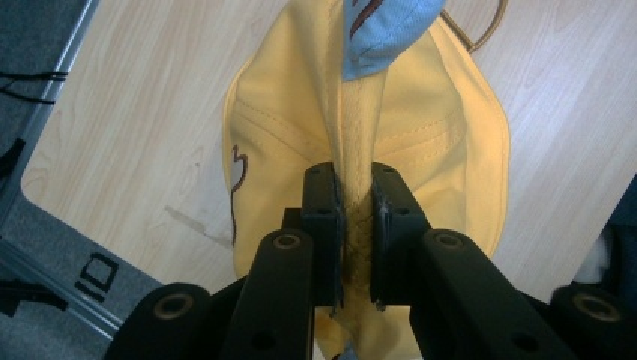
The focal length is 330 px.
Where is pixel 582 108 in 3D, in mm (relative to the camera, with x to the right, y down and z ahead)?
(258, -70, 316)

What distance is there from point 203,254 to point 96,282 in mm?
986

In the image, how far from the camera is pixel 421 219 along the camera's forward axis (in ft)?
0.259

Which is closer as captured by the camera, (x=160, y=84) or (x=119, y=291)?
(x=160, y=84)

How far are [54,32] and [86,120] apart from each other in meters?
1.001

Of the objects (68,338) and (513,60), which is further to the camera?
(68,338)

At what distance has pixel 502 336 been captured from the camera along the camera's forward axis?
48mm

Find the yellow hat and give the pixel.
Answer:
[419, 141]

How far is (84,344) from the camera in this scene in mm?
1110

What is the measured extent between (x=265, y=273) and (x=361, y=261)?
38mm

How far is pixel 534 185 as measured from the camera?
0.323m

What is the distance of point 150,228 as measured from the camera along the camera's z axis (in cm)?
38.4

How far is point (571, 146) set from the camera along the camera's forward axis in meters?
0.318

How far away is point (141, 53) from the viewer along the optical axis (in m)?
0.382

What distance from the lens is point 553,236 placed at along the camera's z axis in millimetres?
322

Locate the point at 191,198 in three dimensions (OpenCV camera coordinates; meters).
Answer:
(-0.147, 0.021, 0.376)

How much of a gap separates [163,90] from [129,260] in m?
0.206

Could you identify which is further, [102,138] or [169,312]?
[102,138]
